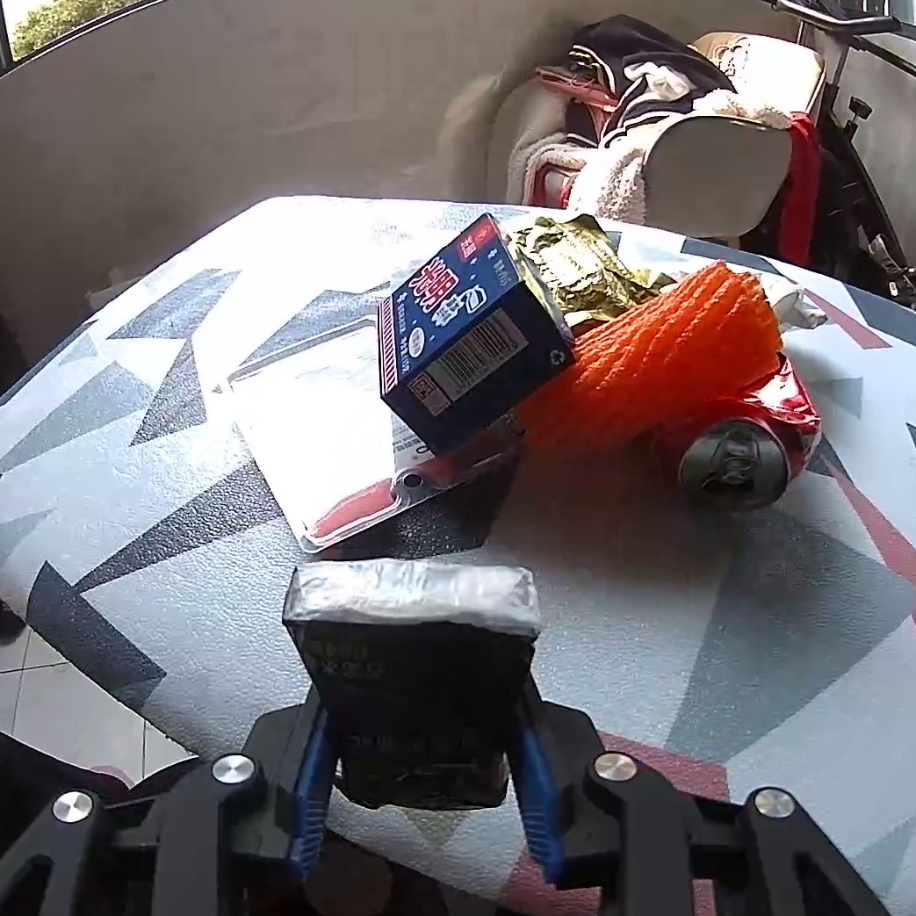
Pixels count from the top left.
If the crushed red can at (747,438) were in the middle of the frame, which direction, left or right, would the camera turn to put the gold wrapper at (576,263) there instead? Left.
If y increases upward from the bottom of the image, is the y of the crushed red can at (747,438) minus the y of the gold wrapper at (576,263) positive or negative? Negative.
In a y-up frame laid over the photo, is the y component of the offset vector from the crushed red can at (747,438) toward the gold wrapper at (576,263) negative or positive? Positive.
Drawing a vertical divider line midway between the gold wrapper at (576,263) and the crushed red can at (747,438), which side of it is the gold wrapper at (576,263) on, right or left? Left.
